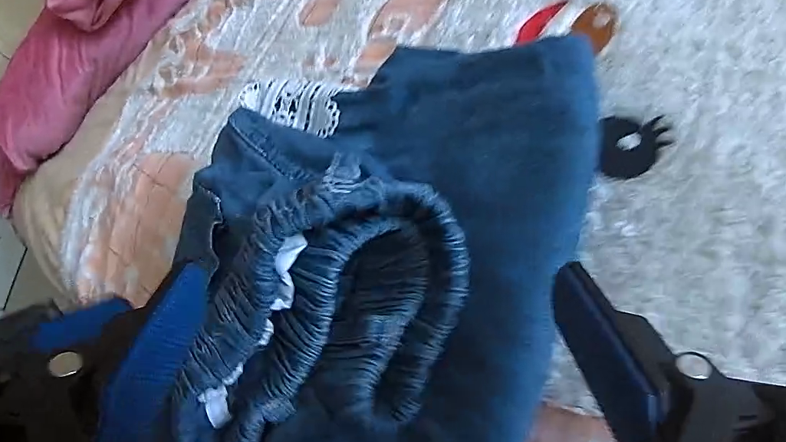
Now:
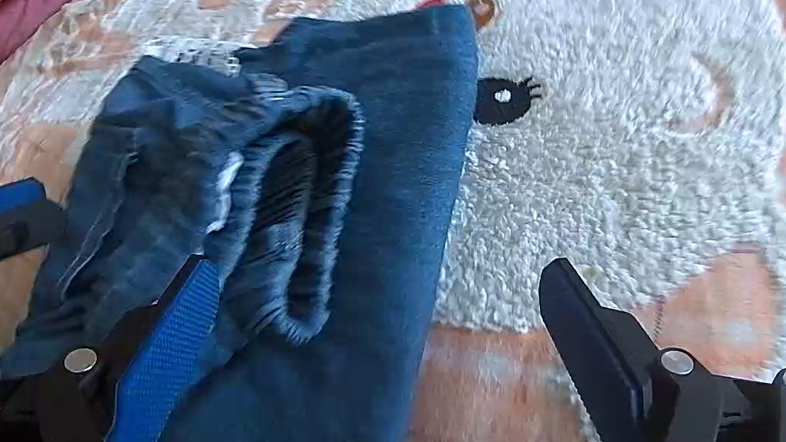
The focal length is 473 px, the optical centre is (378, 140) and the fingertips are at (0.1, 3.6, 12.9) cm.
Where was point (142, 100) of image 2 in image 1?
[229, 164]
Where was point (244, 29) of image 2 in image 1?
[349, 51]
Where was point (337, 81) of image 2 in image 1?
[440, 134]
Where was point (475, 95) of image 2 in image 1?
[597, 142]
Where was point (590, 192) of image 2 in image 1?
[718, 265]
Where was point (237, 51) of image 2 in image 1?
[335, 96]
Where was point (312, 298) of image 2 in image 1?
[404, 391]
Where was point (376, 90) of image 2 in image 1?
[485, 144]
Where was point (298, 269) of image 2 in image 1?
[392, 365]
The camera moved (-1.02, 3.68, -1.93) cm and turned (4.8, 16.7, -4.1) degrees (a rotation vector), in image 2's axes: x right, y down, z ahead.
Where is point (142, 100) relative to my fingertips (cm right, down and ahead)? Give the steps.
Match in image 1: (229, 164)
Lens distortion: significant, but it mostly cancels in the depth
With the camera's turn undone = (229, 164) rotated by (-4.8, -16.7, 4.1) degrees = (52, 193)
Parallax in y = 193 - 100 = 93 px
Pixels from centre = 193 - 140 = 53 px
Depth = (focal length * move down - pixels from centre * move ahead) / parallax = (473 * 3.68 - 53 * (-1.93)) / 93 = (1740.64 - (-102.29)) / 93 = 1842.93 / 93 = 19.8 cm
Right of the camera ≈ -10.9 cm
Down from the camera ≈ -1.8 cm
From the fingertips = (right, down, depth) - fingertips = (-10.9, -1.8, 19.8) - (0.1, 3.6, 12.9) = (-11.0, -5.4, 6.9) cm
Would the fingertips close on that exact spot? no
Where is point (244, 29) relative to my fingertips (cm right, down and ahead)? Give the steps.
Match in image 1: (349, 51)
Lens distortion: too large to triangulate
Depth by eye ≈ 29.3 cm
Right of the camera ≈ -8.7 cm
Down from the camera ≈ -7.2 cm
From the fingertips = (right, down, depth) - fingertips = (-8.7, -7.2, 29.3) - (0.1, 3.6, 12.9) = (-8.8, -10.8, 16.4) cm
Would the fingertips close on that exact spot? no
